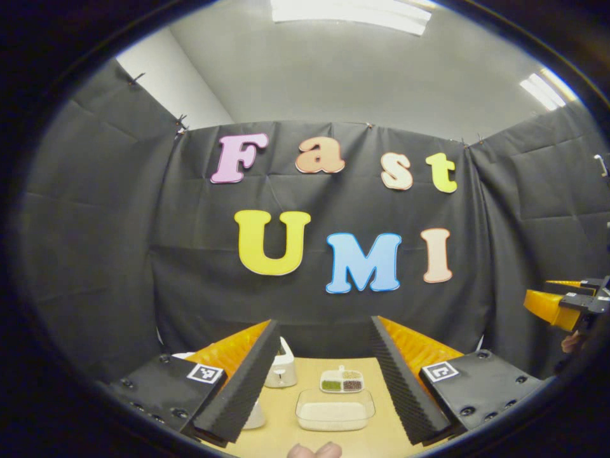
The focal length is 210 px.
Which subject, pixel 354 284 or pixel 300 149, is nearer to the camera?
pixel 354 284

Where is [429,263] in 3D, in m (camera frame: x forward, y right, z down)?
(0.896, 0.642, 0.202)

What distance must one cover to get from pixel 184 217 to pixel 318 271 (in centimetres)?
80.1

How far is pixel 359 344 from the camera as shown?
87.7 cm

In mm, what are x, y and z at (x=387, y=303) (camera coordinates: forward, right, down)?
(892, 410, 425)

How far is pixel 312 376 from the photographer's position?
25.18 inches

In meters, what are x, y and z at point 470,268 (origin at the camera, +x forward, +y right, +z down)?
(0.855, 0.945, 0.256)

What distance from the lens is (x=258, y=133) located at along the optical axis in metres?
1.096

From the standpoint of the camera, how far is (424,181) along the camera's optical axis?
38.84 inches

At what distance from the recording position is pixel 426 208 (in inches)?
37.71

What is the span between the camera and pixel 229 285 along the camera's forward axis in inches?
36.54

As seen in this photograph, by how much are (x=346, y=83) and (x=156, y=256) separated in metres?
2.874

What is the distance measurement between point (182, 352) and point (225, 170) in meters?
1.286

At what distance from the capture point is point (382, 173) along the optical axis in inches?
39.74

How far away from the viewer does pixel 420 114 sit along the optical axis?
212.4 centimetres

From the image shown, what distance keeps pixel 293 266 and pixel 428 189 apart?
2.889 feet

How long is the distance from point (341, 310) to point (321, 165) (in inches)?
33.76

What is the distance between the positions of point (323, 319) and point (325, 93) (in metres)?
2.922

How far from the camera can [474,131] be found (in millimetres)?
1870

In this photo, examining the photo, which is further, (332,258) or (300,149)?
(300,149)
